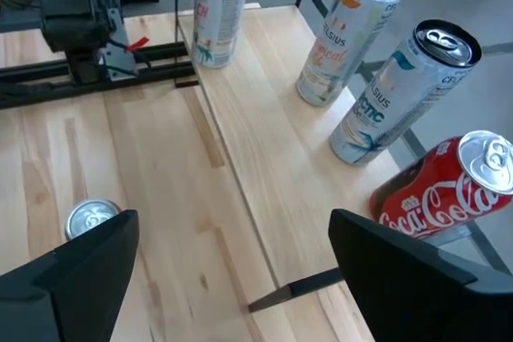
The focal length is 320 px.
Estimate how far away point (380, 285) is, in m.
0.08
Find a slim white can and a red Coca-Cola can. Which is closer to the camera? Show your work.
Slim white can: pixel (211, 35), depth ~ 37.9 cm
Red Coca-Cola can: pixel (462, 183), depth ~ 23.6 cm
Comparison: 23.6 < 37.9
Answer: red Coca-Cola can
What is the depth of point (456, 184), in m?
0.24
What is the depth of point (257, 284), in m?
0.44
